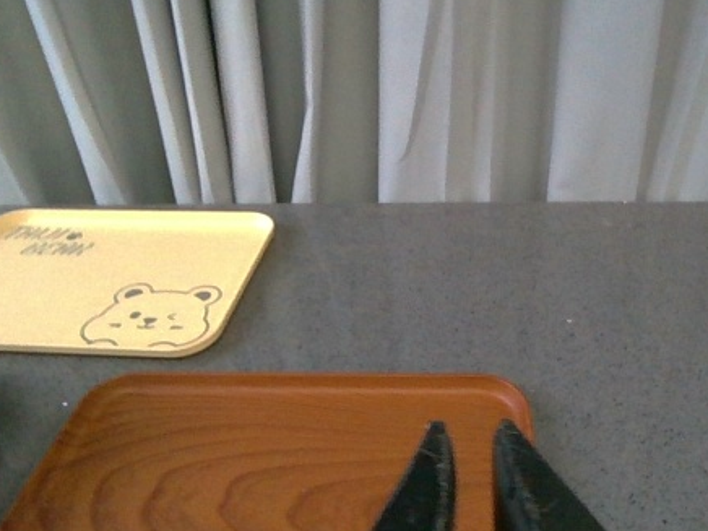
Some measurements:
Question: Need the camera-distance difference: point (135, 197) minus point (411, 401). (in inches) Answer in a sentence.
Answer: The distance from the camera to point (135, 197) minus the distance to point (411, 401) comes out to 12.8 in.

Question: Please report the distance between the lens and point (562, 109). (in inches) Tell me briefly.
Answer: Point (562, 109) lies at roughly 24.9 in from the camera.

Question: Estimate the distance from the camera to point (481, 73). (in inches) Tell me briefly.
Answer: From the lens, point (481, 73) is about 24.8 in away.

